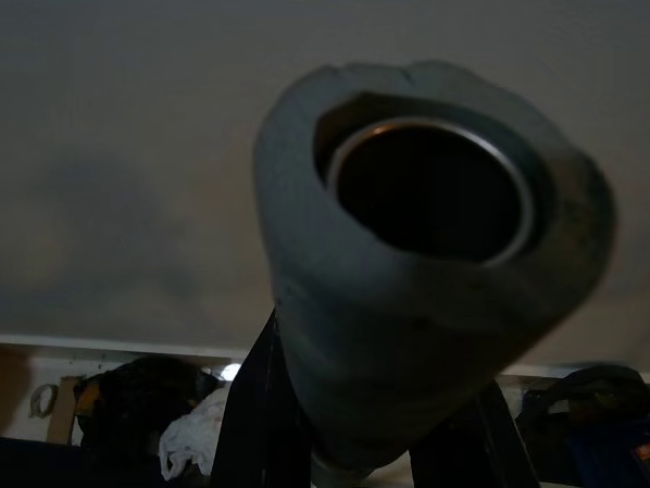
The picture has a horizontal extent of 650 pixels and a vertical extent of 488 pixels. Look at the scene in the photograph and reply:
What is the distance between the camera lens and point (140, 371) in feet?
2.336

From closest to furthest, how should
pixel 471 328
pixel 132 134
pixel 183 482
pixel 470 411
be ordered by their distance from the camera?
pixel 471 328
pixel 470 411
pixel 132 134
pixel 183 482

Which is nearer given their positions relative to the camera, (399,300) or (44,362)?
(399,300)

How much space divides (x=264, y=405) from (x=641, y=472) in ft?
2.510

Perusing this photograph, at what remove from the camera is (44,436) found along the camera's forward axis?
0.770m

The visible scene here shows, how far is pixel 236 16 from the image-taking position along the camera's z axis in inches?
8.42

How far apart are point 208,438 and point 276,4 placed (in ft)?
2.168

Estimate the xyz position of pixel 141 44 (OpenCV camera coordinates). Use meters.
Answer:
(-0.095, -0.104, 0.229)

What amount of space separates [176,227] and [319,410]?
32.0 centimetres

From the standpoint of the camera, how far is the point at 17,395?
80.9 centimetres

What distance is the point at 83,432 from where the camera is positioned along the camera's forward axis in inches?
28.14

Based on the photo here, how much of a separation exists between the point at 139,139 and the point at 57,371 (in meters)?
0.718

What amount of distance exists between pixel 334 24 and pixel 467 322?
0.200 meters

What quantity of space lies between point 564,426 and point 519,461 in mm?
716

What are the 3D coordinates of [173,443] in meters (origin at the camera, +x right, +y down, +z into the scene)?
(-0.244, 0.322, 0.713)

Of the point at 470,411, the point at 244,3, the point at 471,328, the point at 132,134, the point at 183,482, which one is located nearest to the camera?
the point at 471,328

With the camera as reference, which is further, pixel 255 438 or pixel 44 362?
pixel 44 362

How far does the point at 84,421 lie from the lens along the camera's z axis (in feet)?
2.350

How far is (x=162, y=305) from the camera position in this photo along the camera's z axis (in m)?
0.480

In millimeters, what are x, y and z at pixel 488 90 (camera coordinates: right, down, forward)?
(24, -22, 64)

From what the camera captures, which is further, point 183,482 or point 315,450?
point 183,482

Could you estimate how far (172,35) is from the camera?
0.735ft

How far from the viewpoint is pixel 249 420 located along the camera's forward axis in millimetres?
65
